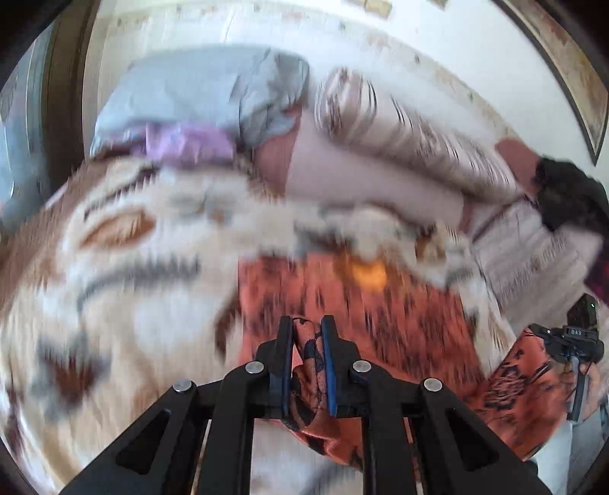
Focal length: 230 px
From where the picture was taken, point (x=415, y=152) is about fifty centimetres away.
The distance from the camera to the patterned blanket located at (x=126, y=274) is twenty-seven centimetres.
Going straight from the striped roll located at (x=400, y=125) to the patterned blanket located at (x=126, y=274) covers sixty-one centimetres.
